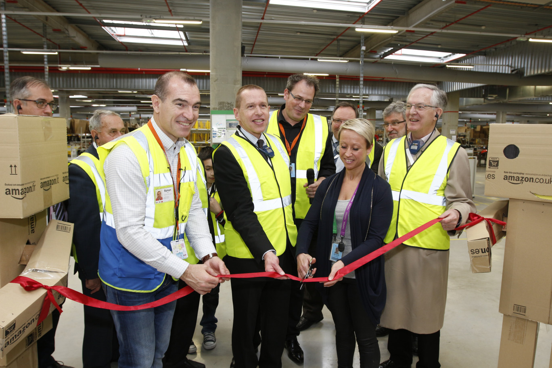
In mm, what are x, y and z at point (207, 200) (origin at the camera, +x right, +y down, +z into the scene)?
(-399, 95, 1990)

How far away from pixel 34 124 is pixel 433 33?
9.91 metres

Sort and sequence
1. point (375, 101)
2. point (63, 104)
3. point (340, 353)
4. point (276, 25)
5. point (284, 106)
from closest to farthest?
point (340, 353), point (284, 106), point (276, 25), point (63, 104), point (375, 101)

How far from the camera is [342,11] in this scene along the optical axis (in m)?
7.52

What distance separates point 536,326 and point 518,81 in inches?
509

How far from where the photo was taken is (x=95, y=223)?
6.43 ft

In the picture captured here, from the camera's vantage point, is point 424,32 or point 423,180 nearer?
point 423,180

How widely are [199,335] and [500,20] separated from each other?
960cm

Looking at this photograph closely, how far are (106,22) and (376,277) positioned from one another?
29.8ft

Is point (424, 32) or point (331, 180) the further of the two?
point (424, 32)

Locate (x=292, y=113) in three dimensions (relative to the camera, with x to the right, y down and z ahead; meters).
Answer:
(0.12, -0.50, 2.42)

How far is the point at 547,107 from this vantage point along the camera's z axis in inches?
798

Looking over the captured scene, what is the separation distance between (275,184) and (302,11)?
6.80 meters

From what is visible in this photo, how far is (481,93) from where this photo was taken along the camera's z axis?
597 inches

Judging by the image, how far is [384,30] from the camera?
7.05m

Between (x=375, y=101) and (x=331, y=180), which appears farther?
(x=375, y=101)

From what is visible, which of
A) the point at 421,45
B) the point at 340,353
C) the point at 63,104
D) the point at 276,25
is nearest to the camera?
the point at 340,353

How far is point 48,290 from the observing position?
1453mm

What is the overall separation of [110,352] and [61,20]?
29.0 ft

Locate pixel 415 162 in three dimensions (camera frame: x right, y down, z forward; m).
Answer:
(0.87, -0.14, 2.13)

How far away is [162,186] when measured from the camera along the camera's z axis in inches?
61.2

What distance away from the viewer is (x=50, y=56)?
36.5 ft

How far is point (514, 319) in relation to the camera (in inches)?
66.3
